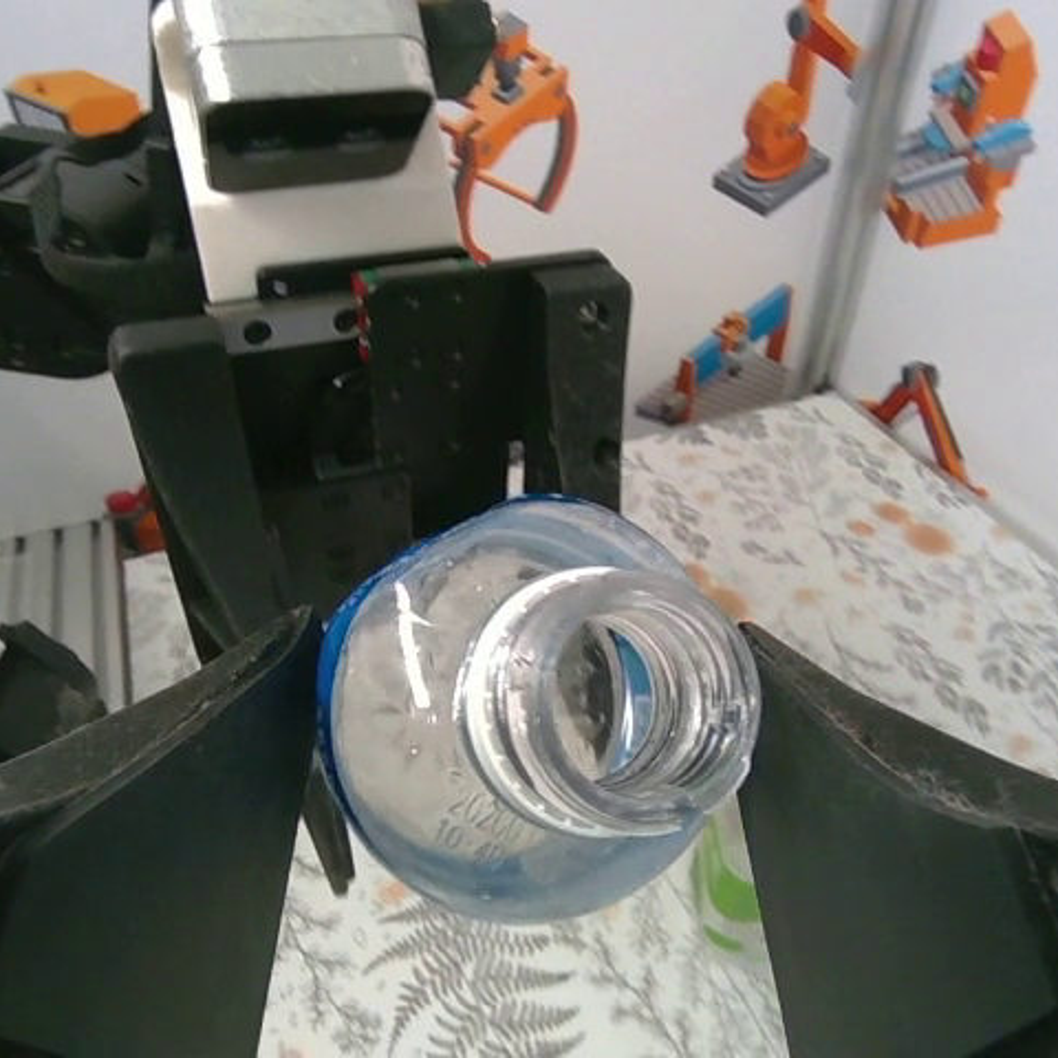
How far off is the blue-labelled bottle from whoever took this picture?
10.2 centimetres
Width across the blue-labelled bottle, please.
5.5 centimetres
